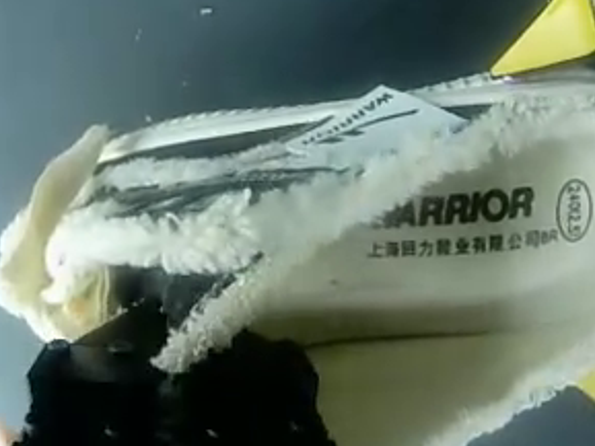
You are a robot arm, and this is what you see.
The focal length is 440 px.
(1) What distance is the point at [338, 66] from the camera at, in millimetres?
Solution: 152 millimeters
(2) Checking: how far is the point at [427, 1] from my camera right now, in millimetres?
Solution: 135 millimeters
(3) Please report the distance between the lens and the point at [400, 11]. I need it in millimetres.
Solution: 139 millimeters
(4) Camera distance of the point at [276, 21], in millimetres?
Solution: 154 millimeters
